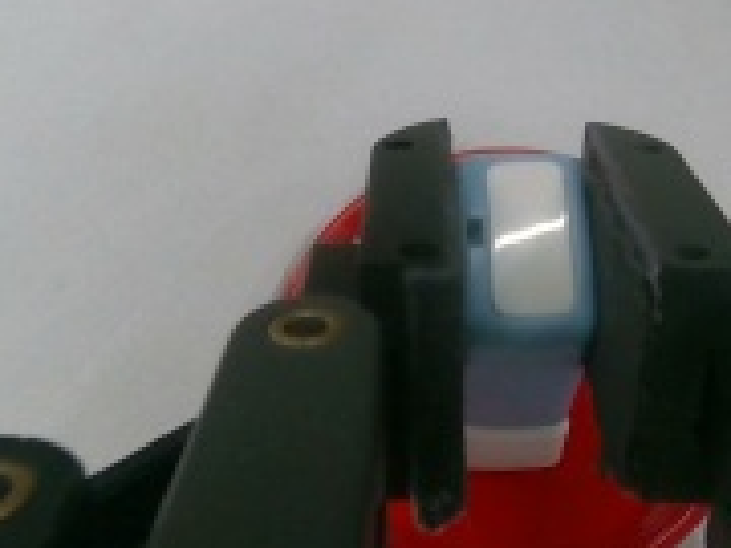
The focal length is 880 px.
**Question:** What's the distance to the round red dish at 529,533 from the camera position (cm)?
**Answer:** Around 12.6 cm.

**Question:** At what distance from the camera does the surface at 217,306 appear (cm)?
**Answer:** Around 16.2 cm.

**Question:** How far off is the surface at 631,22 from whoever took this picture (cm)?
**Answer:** Around 18.1 cm.

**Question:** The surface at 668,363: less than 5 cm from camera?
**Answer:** No.

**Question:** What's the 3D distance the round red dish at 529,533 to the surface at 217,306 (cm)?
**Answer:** Around 7.0 cm.

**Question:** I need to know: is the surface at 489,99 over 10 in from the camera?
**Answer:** No.

